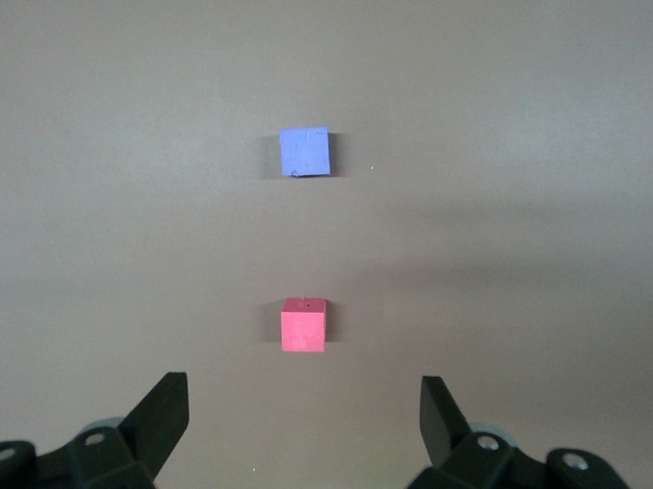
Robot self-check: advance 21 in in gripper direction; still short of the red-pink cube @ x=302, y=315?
no
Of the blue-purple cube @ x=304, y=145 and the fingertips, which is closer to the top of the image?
The blue-purple cube @ x=304, y=145 is nearer the top of the image than the fingertips.
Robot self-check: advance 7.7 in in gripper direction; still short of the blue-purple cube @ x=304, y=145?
yes
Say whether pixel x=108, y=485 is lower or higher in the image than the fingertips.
In the image, pixel x=108, y=485 appears lower than the fingertips.
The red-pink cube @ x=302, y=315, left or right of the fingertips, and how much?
0.028 m left, more or less.
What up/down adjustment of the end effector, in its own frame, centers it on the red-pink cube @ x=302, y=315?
In gripper coordinates, the vertical correction needed to align with the red-pink cube @ x=302, y=315 is 0.064 m down.
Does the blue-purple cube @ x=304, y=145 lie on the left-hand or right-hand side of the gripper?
I'm going with left.
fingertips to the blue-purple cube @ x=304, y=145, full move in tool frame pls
It's 0.022 m left, 0.164 m up and 0.356 m forward in the gripper's frame.
